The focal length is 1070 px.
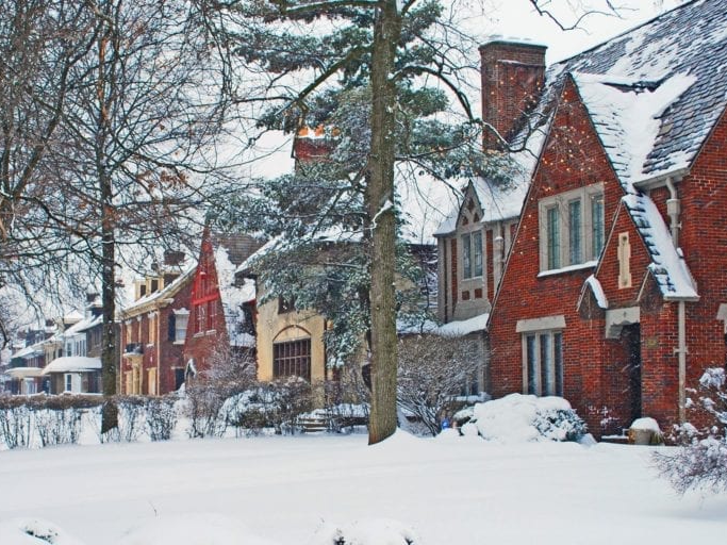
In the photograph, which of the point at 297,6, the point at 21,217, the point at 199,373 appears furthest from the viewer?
the point at 199,373

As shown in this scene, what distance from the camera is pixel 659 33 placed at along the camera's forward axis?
26.2 meters

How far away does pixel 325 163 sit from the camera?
26.7 metres

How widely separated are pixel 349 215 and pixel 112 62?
15.9 m

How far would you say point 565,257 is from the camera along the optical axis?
23391 mm

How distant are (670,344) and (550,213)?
206 inches

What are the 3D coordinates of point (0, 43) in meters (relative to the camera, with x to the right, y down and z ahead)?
(-4.03, -2.55, 11.87)

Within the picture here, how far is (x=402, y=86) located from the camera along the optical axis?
28122 mm

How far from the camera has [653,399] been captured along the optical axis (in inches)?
789

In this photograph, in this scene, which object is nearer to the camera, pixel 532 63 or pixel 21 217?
pixel 21 217

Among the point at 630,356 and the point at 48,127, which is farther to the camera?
the point at 630,356

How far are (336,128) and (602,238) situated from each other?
320 inches

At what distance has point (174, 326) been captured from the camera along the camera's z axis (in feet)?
180

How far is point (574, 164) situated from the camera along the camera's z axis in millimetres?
23047

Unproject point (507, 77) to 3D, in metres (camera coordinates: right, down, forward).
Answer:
(3.95, -5.37, 29.30)

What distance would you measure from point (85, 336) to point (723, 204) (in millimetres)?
62959

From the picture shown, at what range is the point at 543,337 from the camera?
24.2m

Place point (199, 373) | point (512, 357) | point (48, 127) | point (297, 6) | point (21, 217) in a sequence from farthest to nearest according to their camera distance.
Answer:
point (199, 373) → point (512, 357) → point (297, 6) → point (21, 217) → point (48, 127)

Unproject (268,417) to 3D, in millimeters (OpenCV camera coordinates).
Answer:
(-2327, 3570, 26211)

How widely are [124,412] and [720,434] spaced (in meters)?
15.7

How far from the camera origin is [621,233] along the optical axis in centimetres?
2103

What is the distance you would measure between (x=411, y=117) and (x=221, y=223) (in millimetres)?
7730

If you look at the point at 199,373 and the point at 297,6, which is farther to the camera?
the point at 199,373
